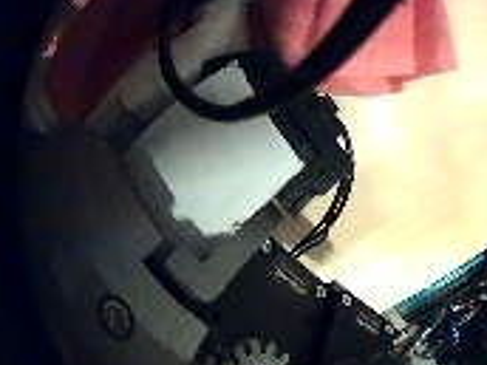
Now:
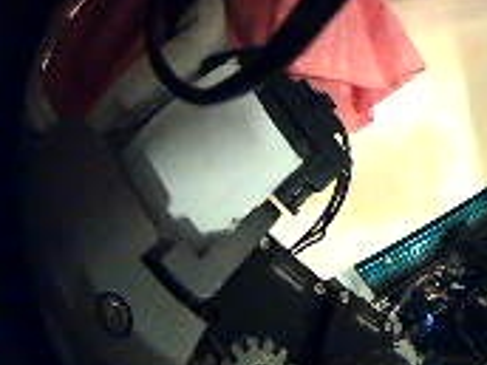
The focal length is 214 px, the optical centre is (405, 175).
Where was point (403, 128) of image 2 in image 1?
[477, 127]
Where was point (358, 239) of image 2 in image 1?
[402, 280]
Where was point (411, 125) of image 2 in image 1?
out of view
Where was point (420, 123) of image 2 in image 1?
out of view
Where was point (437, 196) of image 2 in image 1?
out of view
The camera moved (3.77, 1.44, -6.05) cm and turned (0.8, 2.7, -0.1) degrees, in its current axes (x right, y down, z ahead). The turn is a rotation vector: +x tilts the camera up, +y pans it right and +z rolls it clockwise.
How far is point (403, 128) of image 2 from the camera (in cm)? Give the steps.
In image 1: (477, 127)
Lens distortion: small
Corrected for the turn = (477, 127) rotated by (-0.8, -2.7, 0.1) degrees = (466, 131)
Parallax in x = 466 - 403 = 63 px
Pixels from centre = 466 - 405 = 61 px
Depth = (focal length * move right - pixels from centre * move ahead) / parallax = (214 * 3.77 - 61 * (-6.05)) / 63 = (806.78 - (-369.05)) / 63 = 1175.83 / 63 = 18.7 cm
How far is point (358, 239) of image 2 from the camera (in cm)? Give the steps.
In image 1: (402, 280)
Lens distortion: too large to triangulate
Estimated depth ≈ 20.2 cm
